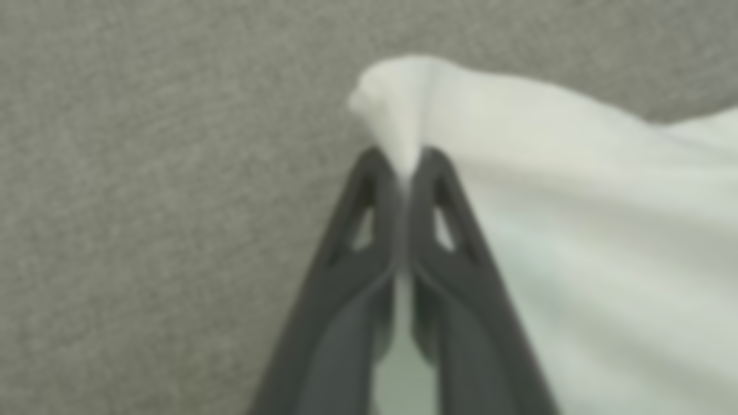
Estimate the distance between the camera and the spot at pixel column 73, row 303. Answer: I'd estimate 16 cm.
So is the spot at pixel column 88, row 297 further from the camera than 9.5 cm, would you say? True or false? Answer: true
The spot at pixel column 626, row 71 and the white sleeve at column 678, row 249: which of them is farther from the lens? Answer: My answer is the spot at pixel column 626, row 71.
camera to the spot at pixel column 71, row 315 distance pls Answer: 16 cm or so.
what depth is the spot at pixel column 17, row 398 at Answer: 16 cm, roughly.
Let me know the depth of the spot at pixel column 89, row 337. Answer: The depth is 16 cm.
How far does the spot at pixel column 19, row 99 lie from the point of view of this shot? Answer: The spot at pixel column 19, row 99 sits about 18 cm away.
